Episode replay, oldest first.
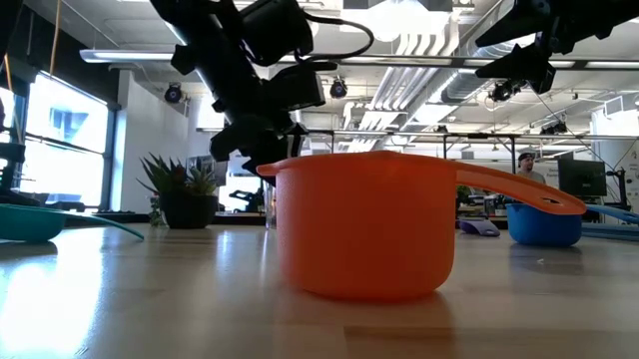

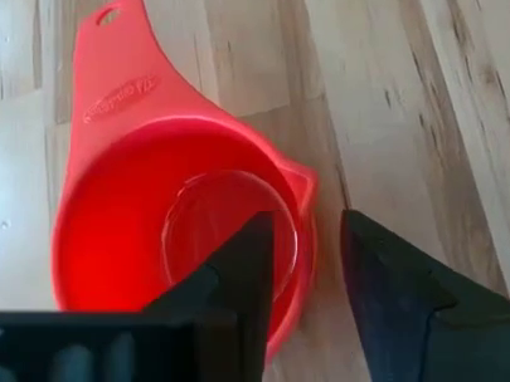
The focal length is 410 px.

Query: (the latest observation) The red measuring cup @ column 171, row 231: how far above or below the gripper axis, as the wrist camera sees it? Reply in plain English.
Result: The end-effector-frame vertical offset from the gripper line to the red measuring cup @ column 171, row 231 comes out to 1.9 centimetres down.
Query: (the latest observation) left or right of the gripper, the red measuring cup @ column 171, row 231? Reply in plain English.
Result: To line up with the red measuring cup @ column 171, row 231, the gripper must shift left.
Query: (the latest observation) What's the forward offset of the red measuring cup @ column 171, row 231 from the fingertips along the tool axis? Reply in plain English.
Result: The axial distance from the jaws to the red measuring cup @ column 171, row 231 is 3.2 centimetres.
